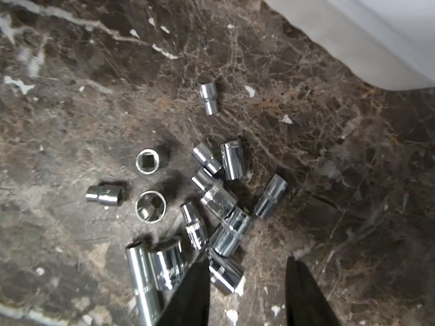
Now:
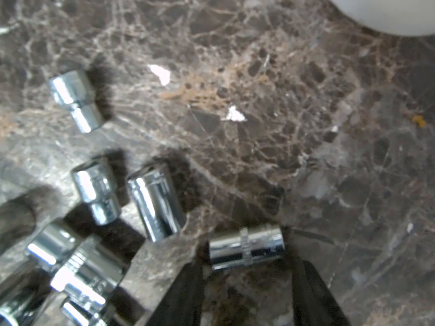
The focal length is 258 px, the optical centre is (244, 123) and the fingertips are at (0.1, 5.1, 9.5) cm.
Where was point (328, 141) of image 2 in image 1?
[339, 143]
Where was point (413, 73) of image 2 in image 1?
[392, 112]
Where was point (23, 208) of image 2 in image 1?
[163, 152]
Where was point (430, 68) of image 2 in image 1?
[403, 111]
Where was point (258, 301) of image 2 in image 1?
[286, 236]
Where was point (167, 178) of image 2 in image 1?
[241, 147]
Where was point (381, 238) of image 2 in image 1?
[367, 210]
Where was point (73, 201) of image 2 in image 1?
[190, 153]
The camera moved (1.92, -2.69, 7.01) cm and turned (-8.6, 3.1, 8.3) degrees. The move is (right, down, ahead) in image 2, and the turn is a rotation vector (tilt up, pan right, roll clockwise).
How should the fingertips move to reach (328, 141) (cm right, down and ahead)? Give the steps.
Match in image 1: (339, 143)
Lens distortion: small
Without the rotation = (339, 143) rotated by (8.6, -3.1, -8.3) degrees = (323, 92)
Disparity in y = 92 - 141 = -49 px
Pixels from centre = 92 - 123 = -31 px
Depth = (focal length * move down - pixels from centre * move ahead) / disparity = (258 * (-2.69) - (-31) * 7.01) / (-49) = (-694.02 - (-217.31)) / (-49) = -476.71 / (-49) = 9.7 cm
Right of the camera = (x - centre x) * depth / focal length = (328 - 244) * 9.7 / 258 = 3.2 cm
Down from the camera = (y - centre y) * depth / focal length = (141 - 123) * 9.7 / 258 = 0.7 cm
Offset = (right, down, depth) - fingertips = (3.2, 0.7, 9.7) - (0.1, 5.1, 9.5) = (3.1, -4.4, 0.2) cm
Would the fingertips close on that exact spot? no
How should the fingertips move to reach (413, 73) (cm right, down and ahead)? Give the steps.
Match in image 1: (392, 112)
Lens distortion: small
Without the rotation = (392, 112) rotated by (8.6, -3.1, -8.3) degrees = (371, 53)
Disparity in x = 371 - 413 = -42 px
Pixels from centre = 371 - 244 = 127 px
Depth = (focal length * move right - pixels from centre * move ahead) / disparity = (258 * 1.92 - 127 * 7.01) / (-42) = (495.36 - 890.27) / (-42) = -394.91 / (-42) = 9.4 cm
Right of the camera = (x - centre x) * depth / focal length = (413 - 244) * 9.4 / 258 = 6.2 cm
Down from the camera = (y - centre y) * depth / focal length = (73 - 123) * 9.4 / 258 = -1.8 cm
Offset = (right, down, depth) - fingertips = (6.2, -1.8, 9.4) - (0.1, 5.1, 9.5) = (6.1, -6.9, -0.1) cm
Would the fingertips close on that exact spot? no
